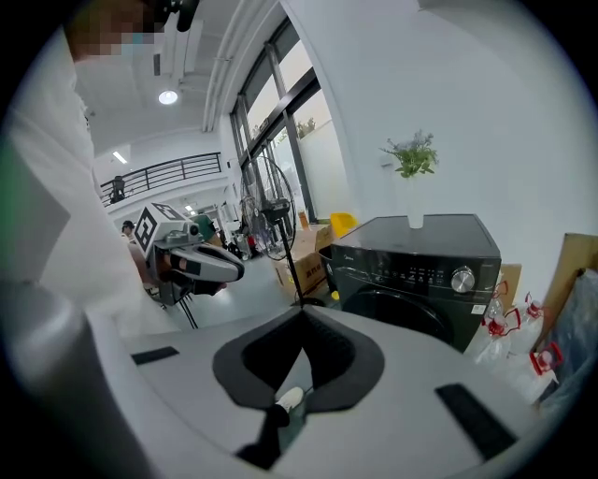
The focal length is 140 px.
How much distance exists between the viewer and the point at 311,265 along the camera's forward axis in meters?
1.577

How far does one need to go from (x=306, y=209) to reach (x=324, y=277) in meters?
1.069

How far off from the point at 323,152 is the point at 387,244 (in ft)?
5.210

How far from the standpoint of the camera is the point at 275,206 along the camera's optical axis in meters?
0.998

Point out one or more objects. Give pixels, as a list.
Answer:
- shiny metal-looking knob [461, 278]

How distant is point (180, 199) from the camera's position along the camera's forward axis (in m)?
3.698

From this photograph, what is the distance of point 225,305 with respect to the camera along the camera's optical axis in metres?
1.746

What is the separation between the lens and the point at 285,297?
1.659m

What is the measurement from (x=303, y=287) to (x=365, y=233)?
43.78 inches

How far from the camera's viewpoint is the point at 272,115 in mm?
1858

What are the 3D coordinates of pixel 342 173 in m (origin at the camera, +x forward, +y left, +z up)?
(1.483, -0.464, 0.735)

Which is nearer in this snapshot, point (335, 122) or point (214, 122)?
point (335, 122)

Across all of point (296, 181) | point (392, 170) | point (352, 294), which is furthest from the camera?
point (296, 181)

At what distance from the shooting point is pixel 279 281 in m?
1.790

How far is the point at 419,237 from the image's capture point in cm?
40.8

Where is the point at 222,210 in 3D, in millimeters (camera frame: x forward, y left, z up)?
(4518, 2745, 996)

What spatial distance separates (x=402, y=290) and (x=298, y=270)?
45.53 inches

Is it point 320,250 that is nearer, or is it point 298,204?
point 320,250
